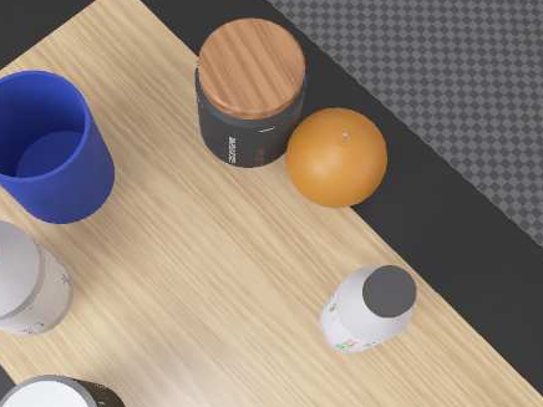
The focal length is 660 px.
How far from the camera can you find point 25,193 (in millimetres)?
467

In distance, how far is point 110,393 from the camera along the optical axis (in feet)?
1.540

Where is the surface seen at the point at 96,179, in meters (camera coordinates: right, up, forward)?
(-0.136, 0.018, 0.507)

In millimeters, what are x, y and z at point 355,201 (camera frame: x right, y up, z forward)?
(65, 2, 519)

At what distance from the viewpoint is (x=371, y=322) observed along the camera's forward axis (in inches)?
16.35

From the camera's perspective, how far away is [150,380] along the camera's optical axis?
1.671ft

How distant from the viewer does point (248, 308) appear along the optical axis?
1.742 feet

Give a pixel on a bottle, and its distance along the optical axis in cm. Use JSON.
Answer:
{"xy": [368, 308], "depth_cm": 40.3}

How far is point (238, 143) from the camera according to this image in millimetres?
512

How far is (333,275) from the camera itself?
0.543 metres

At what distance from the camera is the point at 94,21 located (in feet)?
1.976

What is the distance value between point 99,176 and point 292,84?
0.546 feet

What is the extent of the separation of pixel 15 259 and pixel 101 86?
8.60 inches
